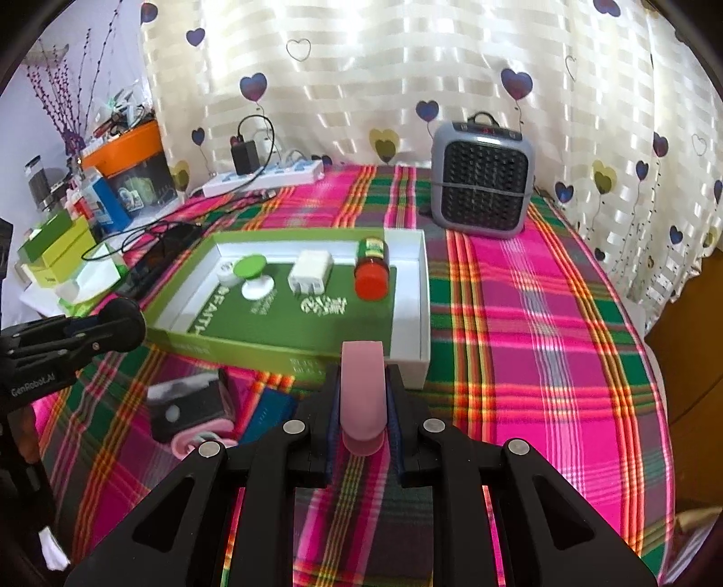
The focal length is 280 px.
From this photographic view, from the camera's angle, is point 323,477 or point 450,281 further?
point 450,281

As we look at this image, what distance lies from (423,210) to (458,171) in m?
0.101

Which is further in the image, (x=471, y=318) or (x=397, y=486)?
(x=471, y=318)

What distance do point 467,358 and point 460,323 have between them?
0.111ft

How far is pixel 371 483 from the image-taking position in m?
0.136

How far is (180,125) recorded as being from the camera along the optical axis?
41.8 centimetres

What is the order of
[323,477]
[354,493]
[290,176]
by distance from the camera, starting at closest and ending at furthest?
[323,477]
[354,493]
[290,176]

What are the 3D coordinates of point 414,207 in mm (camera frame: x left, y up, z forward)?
(-76, 132, 366)

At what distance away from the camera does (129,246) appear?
15.15 inches

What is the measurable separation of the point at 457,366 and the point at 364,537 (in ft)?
0.430

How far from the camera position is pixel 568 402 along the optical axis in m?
0.152

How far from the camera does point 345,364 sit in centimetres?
11.1

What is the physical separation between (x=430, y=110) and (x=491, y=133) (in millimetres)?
259

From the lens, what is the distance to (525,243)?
295 mm

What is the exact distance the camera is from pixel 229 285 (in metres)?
0.262

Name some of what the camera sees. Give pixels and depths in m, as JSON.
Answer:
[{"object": "green-and-white box lid", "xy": [409, 289], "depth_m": 0.246}, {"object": "white charger plug", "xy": [311, 271], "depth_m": 0.242}, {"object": "grey heater", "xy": [481, 190], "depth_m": 0.261}, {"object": "green-and-white knob", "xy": [250, 271], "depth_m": 0.233}, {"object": "blue block", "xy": [267, 416], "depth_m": 0.157}, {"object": "red-capped jar", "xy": [373, 271], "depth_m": 0.224}]

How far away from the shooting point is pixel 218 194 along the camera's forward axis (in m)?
0.478

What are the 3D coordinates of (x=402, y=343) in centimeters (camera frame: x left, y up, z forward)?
(-3.2, -3.1, 20.5)
